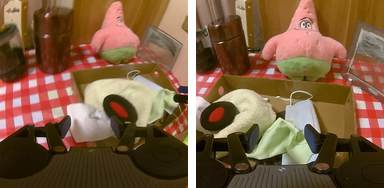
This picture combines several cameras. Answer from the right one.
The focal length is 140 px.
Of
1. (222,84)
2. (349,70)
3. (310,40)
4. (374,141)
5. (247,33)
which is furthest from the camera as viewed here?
(247,33)

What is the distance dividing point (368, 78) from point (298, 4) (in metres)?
0.308

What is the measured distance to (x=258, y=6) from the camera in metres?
0.391

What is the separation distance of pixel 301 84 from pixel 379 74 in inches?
8.61

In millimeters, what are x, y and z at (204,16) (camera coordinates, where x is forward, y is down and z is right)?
(1203, -938, -1006)

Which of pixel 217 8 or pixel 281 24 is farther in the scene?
pixel 217 8

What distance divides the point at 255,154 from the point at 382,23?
0.521 meters

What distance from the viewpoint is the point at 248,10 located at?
0.766 m

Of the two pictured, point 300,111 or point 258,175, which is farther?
point 300,111

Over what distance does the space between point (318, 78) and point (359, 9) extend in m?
0.272

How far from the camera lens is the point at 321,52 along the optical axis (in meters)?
0.333

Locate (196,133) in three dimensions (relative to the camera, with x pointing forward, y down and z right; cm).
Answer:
(24.6, 8.9, -20.8)

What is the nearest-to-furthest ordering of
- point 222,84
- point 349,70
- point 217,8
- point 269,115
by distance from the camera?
point 269,115 < point 222,84 < point 349,70 < point 217,8

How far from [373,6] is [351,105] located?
0.337m

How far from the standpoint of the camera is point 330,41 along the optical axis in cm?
35.0

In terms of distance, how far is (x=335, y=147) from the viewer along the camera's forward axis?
8.1cm

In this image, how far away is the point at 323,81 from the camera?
397mm

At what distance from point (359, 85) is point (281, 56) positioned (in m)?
0.238

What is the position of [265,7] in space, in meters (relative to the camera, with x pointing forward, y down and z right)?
(0.392, -0.292, -0.080)

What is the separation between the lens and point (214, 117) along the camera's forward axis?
0.765 feet

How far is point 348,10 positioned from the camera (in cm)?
34.5

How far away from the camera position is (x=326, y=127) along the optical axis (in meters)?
0.293

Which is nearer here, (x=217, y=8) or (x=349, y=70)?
(x=349, y=70)
